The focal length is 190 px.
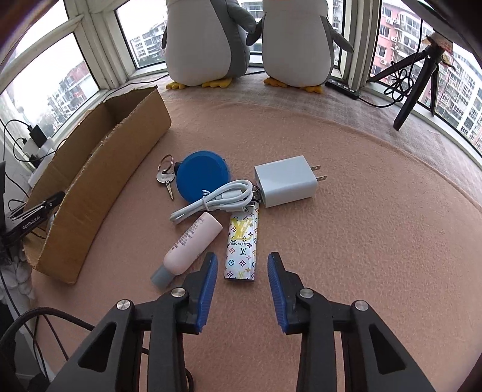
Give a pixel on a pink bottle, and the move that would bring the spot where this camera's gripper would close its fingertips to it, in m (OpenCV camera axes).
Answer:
(192, 244), offset (-0.038, -0.010, 0.005)

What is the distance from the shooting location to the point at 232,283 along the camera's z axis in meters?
0.134

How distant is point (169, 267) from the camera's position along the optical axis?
0.128 m

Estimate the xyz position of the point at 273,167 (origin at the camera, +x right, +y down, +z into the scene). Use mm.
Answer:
(27, -36, 154)

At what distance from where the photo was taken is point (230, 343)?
11.2 centimetres

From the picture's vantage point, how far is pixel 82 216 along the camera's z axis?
137 mm

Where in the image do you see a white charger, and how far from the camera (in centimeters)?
(286, 181), 14.6 centimeters

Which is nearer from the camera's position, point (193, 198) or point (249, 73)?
point (193, 198)

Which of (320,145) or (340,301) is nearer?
(340,301)

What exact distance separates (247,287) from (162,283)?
66 millimetres

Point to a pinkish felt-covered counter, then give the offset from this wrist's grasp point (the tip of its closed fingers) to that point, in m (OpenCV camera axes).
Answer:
[346, 211], offset (0.095, -0.035, 0.022)

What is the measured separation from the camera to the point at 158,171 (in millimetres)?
197

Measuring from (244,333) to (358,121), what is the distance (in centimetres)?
29.6

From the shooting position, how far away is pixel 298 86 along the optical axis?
254mm

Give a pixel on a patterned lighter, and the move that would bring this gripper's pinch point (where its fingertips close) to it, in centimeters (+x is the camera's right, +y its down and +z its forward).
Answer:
[242, 246], offset (-0.1, -0.9, 0.8)

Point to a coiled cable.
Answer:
[217,199]

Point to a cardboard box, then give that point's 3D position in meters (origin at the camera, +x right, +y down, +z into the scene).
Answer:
(99, 187), at (-0.149, -0.023, 0.153)

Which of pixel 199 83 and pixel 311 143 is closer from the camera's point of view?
pixel 311 143

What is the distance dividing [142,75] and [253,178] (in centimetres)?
58.5

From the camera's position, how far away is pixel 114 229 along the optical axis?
167mm

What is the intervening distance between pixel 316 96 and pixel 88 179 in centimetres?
33.8

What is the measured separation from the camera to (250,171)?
0.182m

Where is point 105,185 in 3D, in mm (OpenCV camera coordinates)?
(-147, -26, 160)
